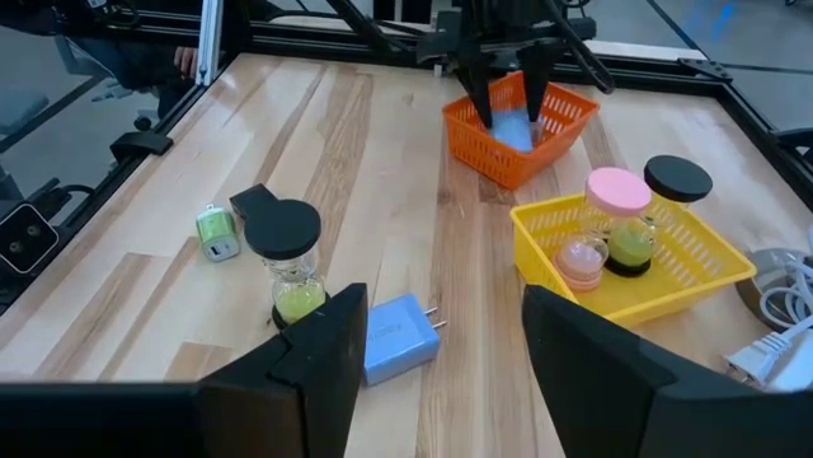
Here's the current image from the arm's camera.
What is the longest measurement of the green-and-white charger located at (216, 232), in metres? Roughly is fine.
0.05 m
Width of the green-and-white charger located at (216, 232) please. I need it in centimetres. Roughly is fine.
3 cm
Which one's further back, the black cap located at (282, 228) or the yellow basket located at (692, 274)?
The yellow basket
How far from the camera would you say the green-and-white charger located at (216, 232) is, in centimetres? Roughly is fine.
34 cm
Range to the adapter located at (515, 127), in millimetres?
466 mm
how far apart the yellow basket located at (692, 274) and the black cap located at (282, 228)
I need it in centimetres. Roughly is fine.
33 cm
